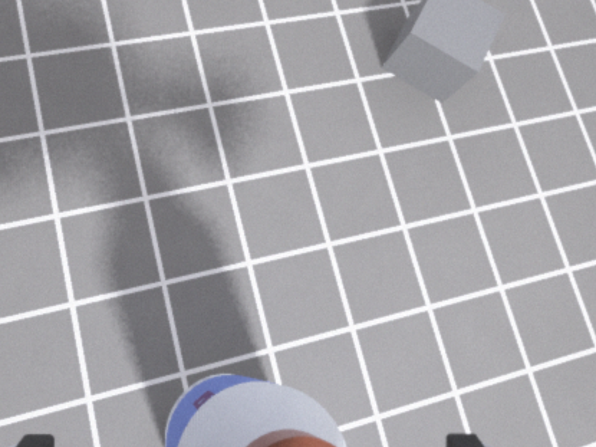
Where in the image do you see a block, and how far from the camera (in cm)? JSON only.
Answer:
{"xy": [444, 40], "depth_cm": 27.5}

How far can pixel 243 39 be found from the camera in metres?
0.290

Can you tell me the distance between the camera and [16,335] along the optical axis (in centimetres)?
23.9

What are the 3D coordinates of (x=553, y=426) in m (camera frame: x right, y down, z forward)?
(0.114, 0.090, 0.287)

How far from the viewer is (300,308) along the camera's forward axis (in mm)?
270

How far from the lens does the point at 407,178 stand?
0.296m

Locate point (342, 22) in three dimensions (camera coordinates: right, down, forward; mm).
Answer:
(23, -103, 306)

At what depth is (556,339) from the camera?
0.297 metres

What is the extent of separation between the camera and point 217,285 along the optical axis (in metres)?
0.263

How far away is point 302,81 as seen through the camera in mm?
293

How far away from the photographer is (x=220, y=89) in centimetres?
28.2

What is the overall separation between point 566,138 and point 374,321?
0.144 m
